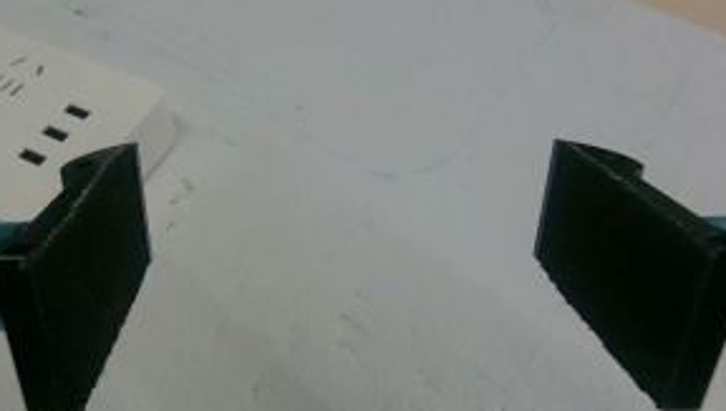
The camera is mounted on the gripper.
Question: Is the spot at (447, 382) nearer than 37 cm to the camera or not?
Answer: yep

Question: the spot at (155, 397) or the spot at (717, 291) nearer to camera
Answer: spot at (717, 291)

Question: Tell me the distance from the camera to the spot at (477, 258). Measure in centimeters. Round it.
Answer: 23

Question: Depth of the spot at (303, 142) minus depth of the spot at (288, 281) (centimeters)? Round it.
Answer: 4

